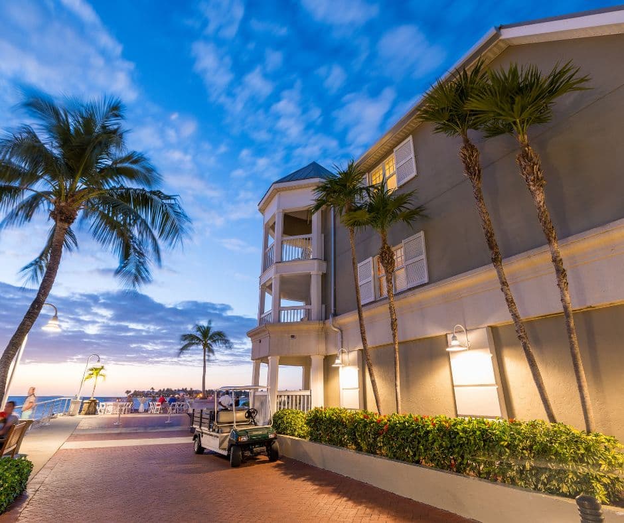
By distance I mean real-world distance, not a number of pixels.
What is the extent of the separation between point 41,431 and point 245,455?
1179cm

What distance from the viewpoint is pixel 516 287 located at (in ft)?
26.0

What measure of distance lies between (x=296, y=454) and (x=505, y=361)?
6.71 metres

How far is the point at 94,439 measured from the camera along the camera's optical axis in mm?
15016

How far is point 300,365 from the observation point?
20.0m

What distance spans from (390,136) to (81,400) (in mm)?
29252

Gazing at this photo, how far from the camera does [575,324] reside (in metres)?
6.86

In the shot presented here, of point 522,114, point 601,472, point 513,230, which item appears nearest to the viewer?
point 601,472

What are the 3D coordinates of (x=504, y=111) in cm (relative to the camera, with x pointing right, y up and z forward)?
(367, 285, 664)

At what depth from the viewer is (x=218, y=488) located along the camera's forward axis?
25.6 ft

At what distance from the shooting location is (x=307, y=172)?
1778 centimetres

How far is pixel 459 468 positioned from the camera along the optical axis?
6184mm

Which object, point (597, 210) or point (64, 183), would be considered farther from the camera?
point (64, 183)

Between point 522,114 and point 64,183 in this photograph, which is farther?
point 64,183

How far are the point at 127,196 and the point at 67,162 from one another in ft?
6.09

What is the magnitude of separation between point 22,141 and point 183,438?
13.2m

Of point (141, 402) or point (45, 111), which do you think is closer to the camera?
point (45, 111)

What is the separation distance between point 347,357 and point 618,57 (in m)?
11.1

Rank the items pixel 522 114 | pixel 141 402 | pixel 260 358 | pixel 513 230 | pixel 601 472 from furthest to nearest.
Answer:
1. pixel 141 402
2. pixel 260 358
3. pixel 513 230
4. pixel 522 114
5. pixel 601 472

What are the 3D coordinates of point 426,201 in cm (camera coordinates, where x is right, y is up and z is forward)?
(363, 190, 1105)

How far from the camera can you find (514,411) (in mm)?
7699

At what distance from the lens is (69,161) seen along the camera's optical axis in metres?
10.1

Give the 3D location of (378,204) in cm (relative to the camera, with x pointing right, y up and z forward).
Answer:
(199, 171, 1039)
